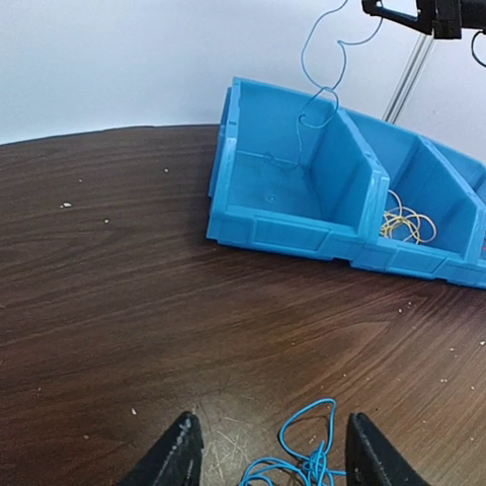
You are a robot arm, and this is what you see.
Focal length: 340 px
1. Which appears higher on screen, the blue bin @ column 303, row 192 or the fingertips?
the blue bin @ column 303, row 192
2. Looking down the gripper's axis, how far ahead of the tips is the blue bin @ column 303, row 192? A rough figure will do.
38 cm
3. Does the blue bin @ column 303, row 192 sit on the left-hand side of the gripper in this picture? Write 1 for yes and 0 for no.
0
